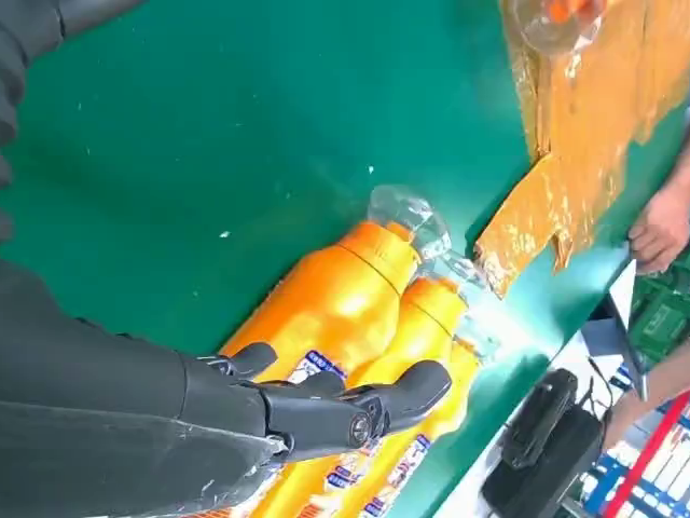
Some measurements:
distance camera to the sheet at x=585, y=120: 472 millimetres
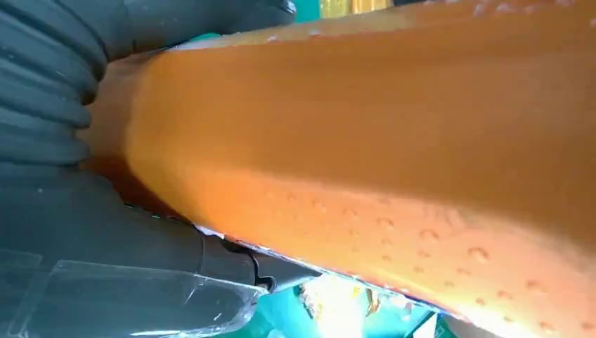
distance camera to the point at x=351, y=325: 515 millimetres
